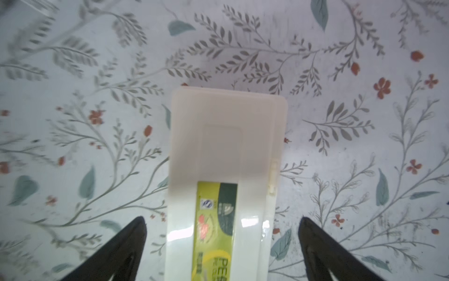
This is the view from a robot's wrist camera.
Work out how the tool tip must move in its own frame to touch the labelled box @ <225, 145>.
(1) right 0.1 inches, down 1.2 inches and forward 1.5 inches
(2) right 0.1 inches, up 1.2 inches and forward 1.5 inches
(2) right 0.1 inches, up 1.2 inches and forward 1.5 inches
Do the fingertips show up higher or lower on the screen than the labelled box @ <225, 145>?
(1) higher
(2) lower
(2) lower
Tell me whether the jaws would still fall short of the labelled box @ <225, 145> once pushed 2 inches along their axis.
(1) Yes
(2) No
(2) No
